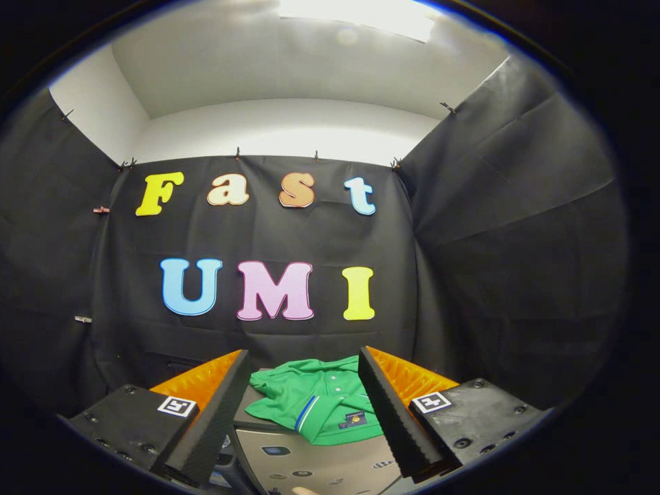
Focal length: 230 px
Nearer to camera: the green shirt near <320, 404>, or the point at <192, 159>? the green shirt near <320, 404>
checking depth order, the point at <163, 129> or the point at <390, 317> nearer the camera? the point at <390, 317>
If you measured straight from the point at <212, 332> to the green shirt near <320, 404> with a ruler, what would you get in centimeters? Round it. about 75 centimetres
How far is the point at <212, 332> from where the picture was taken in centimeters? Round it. about 81 centimetres
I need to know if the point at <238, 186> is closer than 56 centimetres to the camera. nope
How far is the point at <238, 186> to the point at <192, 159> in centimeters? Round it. about 43 centimetres
